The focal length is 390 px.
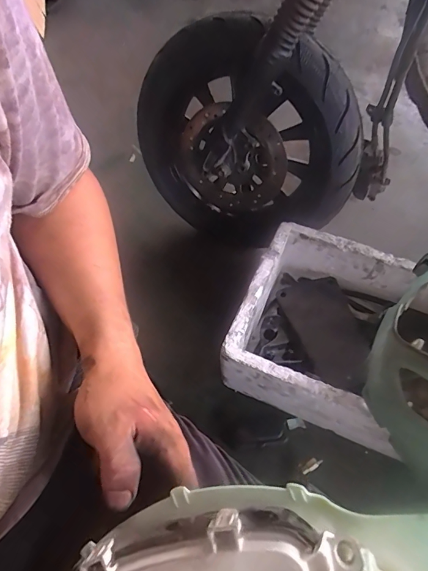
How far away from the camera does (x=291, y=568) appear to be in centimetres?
18.8

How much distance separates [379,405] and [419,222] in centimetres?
59.0

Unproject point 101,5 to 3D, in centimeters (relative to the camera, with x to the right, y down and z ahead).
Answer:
(-48.2, -120.3, 169.8)

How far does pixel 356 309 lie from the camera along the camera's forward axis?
2.636 feet

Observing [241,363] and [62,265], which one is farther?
[241,363]

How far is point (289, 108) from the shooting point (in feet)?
2.28

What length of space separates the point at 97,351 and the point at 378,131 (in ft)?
2.23

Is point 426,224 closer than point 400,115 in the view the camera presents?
Yes

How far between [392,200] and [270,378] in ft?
2.07

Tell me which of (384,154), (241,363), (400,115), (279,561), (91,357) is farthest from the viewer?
(400,115)

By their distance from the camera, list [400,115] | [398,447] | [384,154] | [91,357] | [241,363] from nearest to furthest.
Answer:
[91,357]
[398,447]
[241,363]
[384,154]
[400,115]

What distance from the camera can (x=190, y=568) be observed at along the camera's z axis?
7.87 inches

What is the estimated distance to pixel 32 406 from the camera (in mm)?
297

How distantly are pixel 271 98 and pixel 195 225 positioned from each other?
1.127 feet

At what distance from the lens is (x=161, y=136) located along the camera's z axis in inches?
32.73

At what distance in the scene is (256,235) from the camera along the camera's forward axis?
0.92 m

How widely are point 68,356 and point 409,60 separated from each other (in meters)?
0.67

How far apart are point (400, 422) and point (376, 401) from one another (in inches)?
1.67

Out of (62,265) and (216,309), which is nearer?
(62,265)

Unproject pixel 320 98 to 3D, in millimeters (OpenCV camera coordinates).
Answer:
(172, -301, 637)

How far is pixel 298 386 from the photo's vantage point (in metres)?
0.61

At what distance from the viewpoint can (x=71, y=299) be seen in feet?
1.08

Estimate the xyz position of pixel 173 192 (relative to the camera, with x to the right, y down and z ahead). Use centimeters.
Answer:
(-9.2, -20.8, 88.9)
